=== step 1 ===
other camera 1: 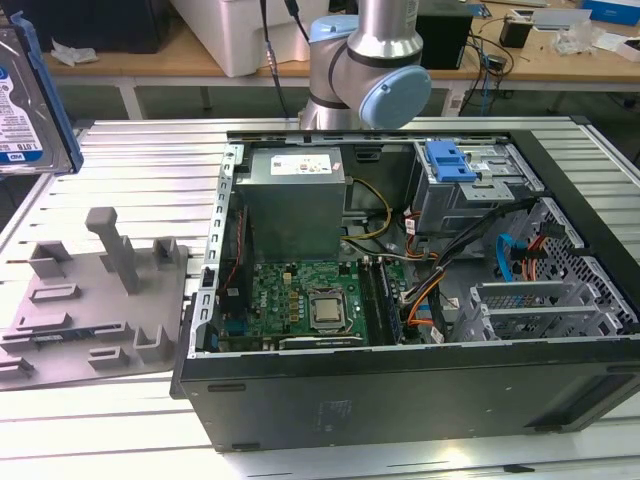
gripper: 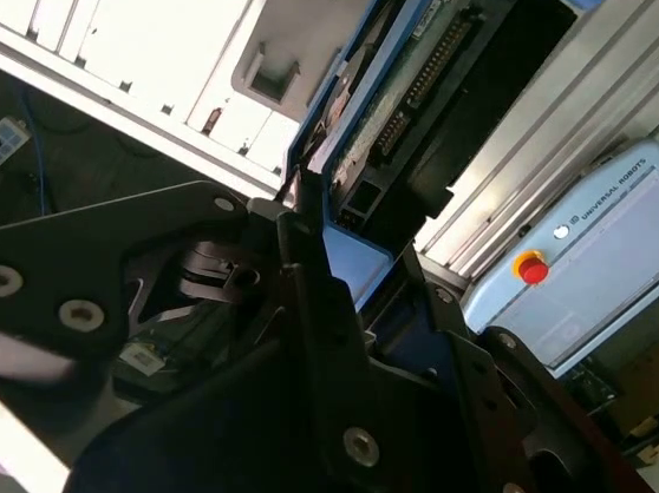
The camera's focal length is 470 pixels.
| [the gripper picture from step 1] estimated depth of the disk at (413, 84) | 11.9 centimeters |
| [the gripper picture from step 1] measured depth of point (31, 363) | 6.3 centimeters |
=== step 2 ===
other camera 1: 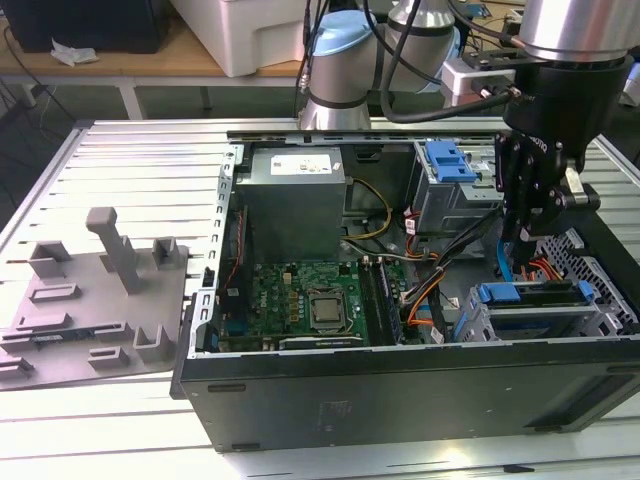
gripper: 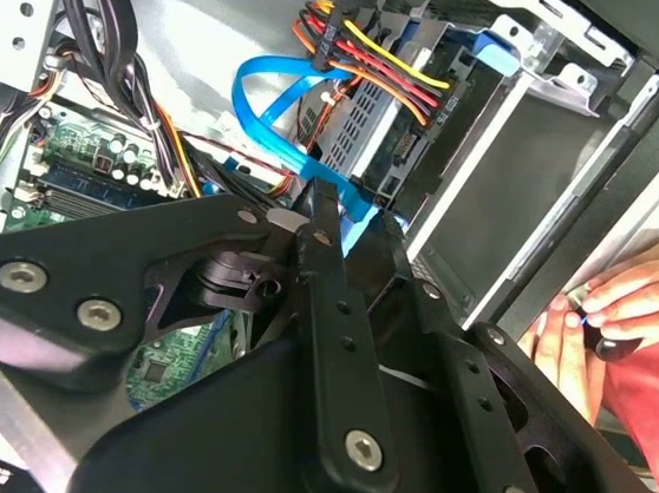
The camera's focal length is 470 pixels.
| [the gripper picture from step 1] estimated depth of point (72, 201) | 132.4 centimeters |
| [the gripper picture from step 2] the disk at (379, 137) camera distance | 18.8 centimeters |
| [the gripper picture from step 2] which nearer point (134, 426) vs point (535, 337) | point (134, 426) |
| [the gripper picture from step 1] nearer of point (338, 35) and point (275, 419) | point (275, 419) |
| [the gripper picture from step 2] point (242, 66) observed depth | 17.9 centimeters |
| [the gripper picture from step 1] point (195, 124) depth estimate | 43.7 centimeters |
